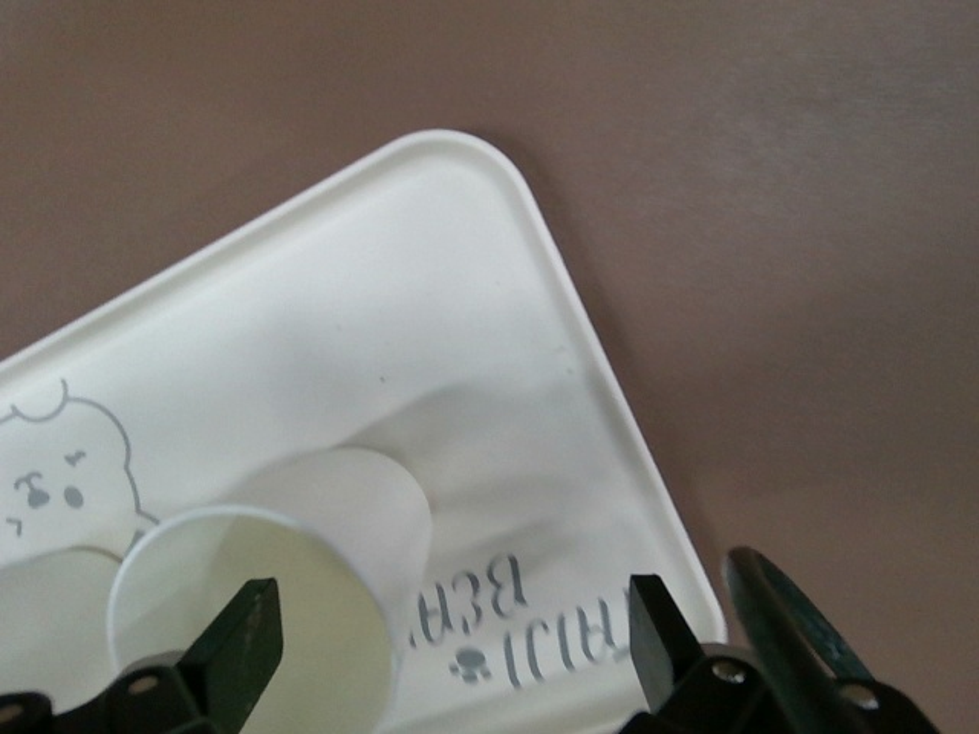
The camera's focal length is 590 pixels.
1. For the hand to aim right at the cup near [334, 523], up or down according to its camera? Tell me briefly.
Up, as the camera sees it.
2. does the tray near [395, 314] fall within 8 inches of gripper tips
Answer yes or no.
Yes
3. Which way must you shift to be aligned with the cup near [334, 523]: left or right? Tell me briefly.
Should be left.
